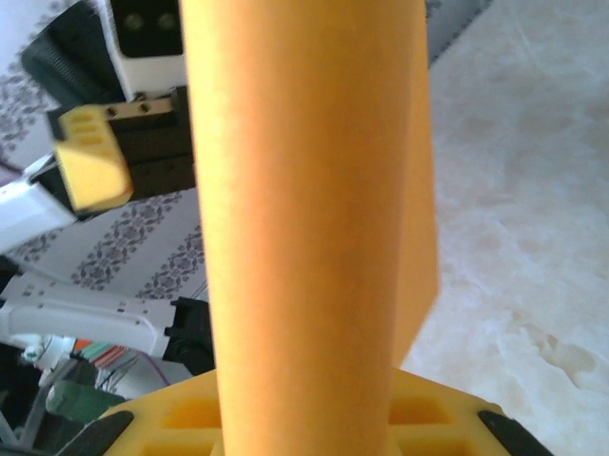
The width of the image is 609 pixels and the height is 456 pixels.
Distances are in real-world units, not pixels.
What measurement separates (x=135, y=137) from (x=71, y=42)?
0.322 feet

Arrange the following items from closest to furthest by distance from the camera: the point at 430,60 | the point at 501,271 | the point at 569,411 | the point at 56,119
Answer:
the point at 56,119 < the point at 569,411 < the point at 501,271 < the point at 430,60

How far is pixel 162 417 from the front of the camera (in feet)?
0.207

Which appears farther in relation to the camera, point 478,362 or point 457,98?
point 457,98

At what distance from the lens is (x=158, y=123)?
9.49 inches

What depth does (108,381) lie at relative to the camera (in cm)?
93.7

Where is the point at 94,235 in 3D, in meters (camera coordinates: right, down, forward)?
(-0.424, 0.006, 0.750)

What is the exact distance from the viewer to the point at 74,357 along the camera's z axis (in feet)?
4.034

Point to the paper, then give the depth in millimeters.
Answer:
[304,218], 43 millimeters

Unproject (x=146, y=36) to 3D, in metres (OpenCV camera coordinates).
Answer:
(-0.093, -0.115, 0.217)

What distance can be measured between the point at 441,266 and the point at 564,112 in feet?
0.753

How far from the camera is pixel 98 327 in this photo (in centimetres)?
45.8

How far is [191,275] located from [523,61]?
734 millimetres

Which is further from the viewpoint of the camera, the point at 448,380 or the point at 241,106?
the point at 448,380

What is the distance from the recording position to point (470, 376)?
1.138 feet

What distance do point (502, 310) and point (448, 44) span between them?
619 mm

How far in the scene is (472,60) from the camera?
611 mm

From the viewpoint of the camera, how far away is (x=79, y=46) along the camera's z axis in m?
0.265
